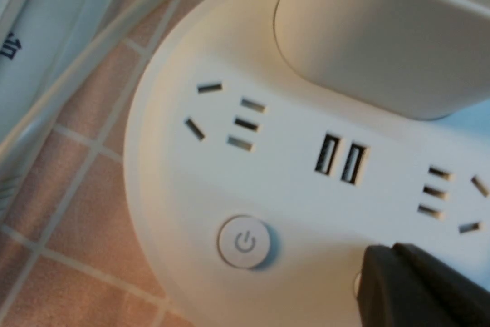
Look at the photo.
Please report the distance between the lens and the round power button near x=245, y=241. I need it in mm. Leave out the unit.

115

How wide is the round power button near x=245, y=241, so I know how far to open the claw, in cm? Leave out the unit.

1.5

